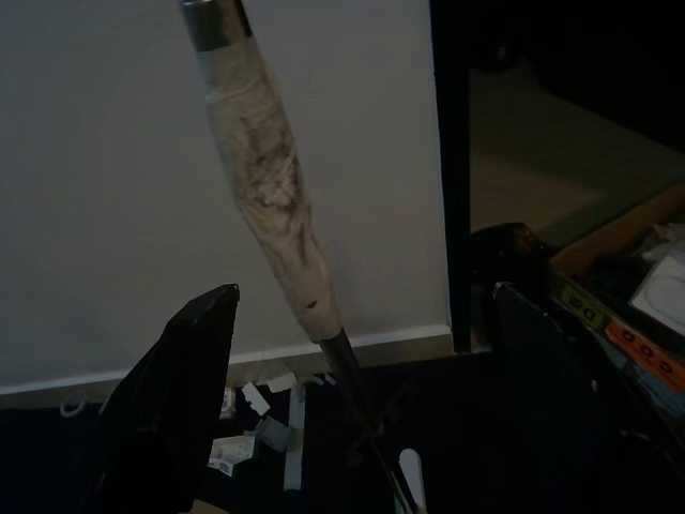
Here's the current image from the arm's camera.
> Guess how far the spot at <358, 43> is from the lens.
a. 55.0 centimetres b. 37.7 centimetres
b. 37.7 centimetres
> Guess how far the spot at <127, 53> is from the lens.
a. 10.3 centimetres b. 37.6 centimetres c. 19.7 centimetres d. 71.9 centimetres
b. 37.6 centimetres
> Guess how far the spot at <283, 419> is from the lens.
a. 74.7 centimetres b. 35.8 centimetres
a. 74.7 centimetres
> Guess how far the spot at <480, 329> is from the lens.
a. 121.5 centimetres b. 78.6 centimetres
b. 78.6 centimetres
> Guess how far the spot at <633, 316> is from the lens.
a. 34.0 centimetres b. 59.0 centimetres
b. 59.0 centimetres
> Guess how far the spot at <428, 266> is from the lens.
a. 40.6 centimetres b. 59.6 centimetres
b. 59.6 centimetres
